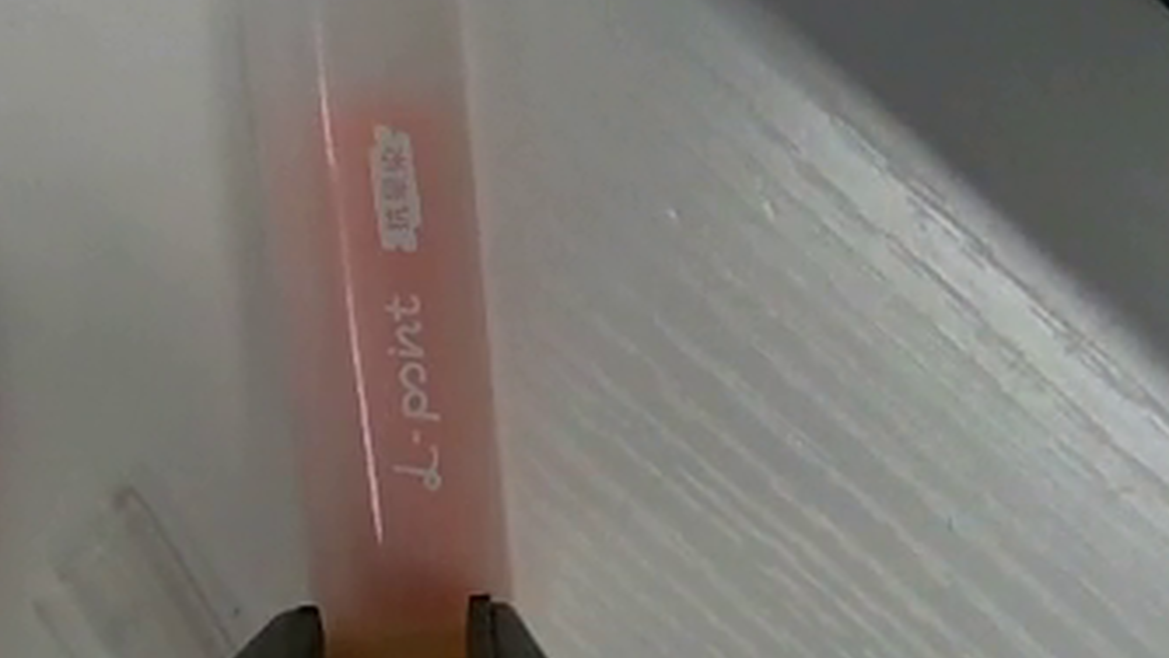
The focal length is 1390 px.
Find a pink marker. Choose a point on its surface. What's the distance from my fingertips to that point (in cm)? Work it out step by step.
Where the fingertips would meet: at (395, 637), depth ≈ 14.9 cm
Pink marker: at (355, 19), depth ≈ 15.6 cm
Forward = object depth - fingertip depth = 15.6 - 14.9 = 0.7 cm
Right of the fingertips ≈ -0.5 cm
Down from the fingertips ≈ -6.9 cm
Straight-line distance = sqrt(forward^2 + right^2 + down^2) = sqrt(0.7^2 + (-0.5)^2 + (-6.9)^2) = 7.0 cm
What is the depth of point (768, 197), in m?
0.156
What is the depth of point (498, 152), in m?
0.157
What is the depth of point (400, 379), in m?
0.156
